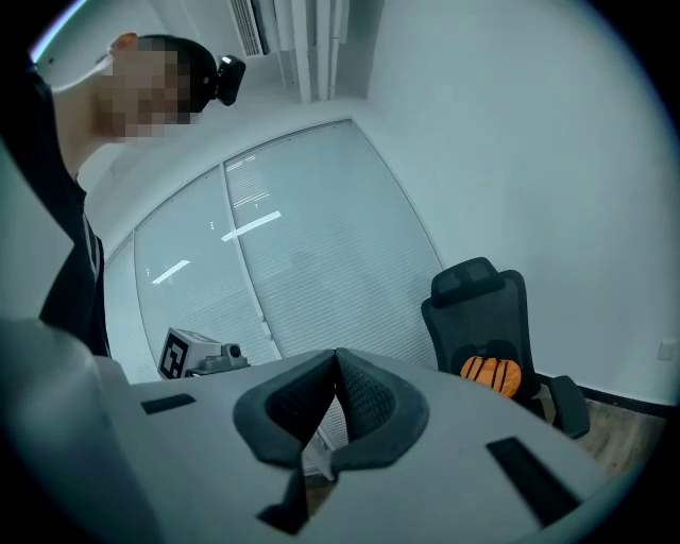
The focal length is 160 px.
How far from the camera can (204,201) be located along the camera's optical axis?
0.91 m

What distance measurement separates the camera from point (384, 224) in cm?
95.9

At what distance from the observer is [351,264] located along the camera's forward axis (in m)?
0.91

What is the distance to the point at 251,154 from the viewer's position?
3.249 ft

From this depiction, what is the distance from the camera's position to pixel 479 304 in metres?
0.62

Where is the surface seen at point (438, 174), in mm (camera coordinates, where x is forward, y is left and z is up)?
(760, -564, 541)

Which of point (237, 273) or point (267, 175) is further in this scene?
point (267, 175)

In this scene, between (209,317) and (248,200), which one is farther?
(248,200)

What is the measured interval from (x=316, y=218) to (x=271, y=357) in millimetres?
853

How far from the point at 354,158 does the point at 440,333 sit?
4.091 feet

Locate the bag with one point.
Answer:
(491, 374)

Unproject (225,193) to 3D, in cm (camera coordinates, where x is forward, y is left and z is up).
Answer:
(92.3, 80.0, 52.5)

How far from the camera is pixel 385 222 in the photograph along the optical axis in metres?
0.96

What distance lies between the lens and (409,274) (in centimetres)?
92.0

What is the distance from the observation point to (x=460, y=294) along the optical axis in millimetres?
692

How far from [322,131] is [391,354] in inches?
66.39

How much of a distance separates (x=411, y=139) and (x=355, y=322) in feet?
3.94
